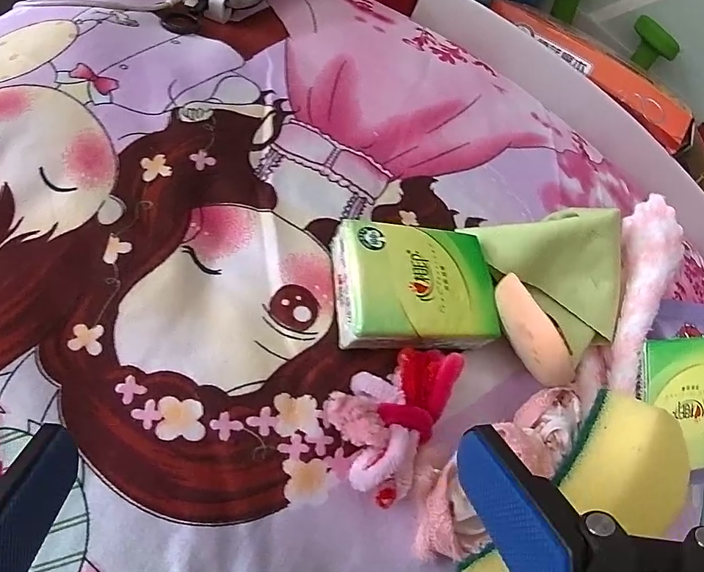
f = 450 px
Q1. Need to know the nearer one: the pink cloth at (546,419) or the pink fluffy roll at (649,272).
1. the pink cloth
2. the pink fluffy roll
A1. 1

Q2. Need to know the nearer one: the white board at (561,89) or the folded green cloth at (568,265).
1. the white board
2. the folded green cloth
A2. 2

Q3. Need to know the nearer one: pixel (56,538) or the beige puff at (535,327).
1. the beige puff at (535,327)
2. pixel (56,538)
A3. 2

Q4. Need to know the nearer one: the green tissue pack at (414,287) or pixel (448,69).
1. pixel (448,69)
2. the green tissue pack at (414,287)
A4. 2

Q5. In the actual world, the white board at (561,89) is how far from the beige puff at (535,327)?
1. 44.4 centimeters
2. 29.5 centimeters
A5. 2

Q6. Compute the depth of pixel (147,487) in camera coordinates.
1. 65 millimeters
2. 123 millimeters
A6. 2

